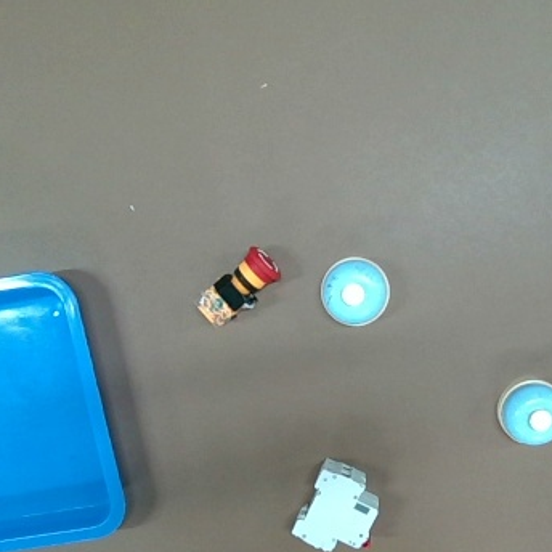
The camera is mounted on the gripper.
[request] Quick one: depth of the white breaker at (337, 509), in centimetres? Return JSON.
[reply] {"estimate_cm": 59.2}
[request] Could a parallel gripper set to 10 centimeters close around the white breaker at (337, 509)? Return JSON.
[reply] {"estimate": true}
[request] What is the distance between the camera and the blue tray at (95, 440), in centimetres? Return JSON.
[reply] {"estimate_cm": 58.8}
